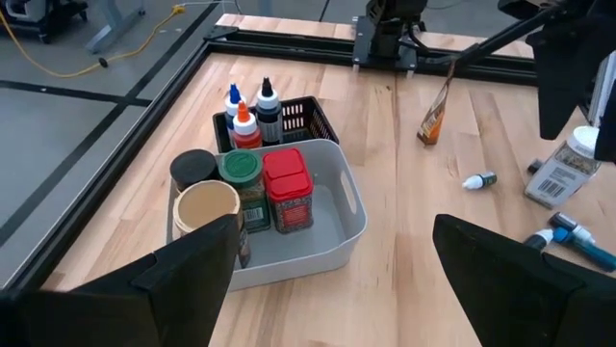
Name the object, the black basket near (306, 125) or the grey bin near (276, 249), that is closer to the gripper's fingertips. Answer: The grey bin
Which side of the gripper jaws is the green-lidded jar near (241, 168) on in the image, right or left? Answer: Left
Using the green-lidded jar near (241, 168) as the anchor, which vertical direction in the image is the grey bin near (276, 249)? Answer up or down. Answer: Down
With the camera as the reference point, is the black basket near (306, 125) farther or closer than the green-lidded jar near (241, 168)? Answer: Farther
